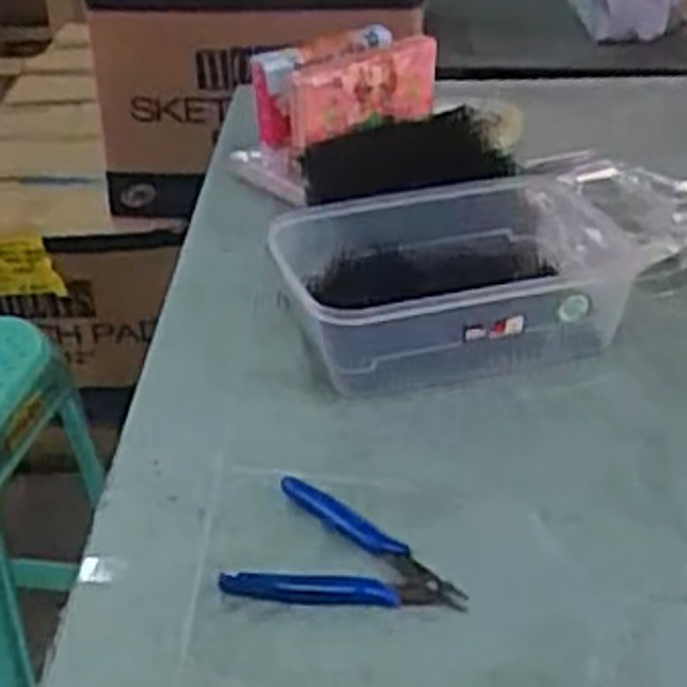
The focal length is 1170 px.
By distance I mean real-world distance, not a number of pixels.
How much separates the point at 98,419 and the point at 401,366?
133.7 centimetres

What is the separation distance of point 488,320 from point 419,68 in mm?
416

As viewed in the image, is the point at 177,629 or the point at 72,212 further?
the point at 72,212

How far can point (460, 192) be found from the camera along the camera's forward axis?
35.12 inches

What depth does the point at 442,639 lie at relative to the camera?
0.59 m

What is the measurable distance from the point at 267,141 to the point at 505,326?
43.0 cm

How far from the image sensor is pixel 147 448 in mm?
750

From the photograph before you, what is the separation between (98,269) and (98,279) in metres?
0.02

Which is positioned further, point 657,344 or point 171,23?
point 171,23

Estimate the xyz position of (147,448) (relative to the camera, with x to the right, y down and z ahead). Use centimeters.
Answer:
(-12.5, 6.6, 75.0)

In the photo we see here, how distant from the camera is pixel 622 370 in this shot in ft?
2.65

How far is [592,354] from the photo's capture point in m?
0.81

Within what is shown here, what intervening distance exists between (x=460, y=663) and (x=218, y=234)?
501 millimetres

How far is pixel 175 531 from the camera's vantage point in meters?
0.68

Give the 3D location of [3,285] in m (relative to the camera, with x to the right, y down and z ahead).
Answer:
(-0.565, -0.097, 1.940)

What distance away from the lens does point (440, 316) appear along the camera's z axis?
0.74 m

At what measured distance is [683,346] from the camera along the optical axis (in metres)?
0.83

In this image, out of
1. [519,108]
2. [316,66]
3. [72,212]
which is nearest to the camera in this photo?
[316,66]

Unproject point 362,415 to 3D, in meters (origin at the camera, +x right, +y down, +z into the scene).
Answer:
(0.013, 0.047, 0.764)

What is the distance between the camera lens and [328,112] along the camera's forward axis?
3.548ft

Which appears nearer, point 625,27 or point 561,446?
point 561,446

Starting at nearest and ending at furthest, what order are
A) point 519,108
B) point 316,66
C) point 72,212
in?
point 316,66 < point 519,108 < point 72,212

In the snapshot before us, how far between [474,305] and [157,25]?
1.17 m
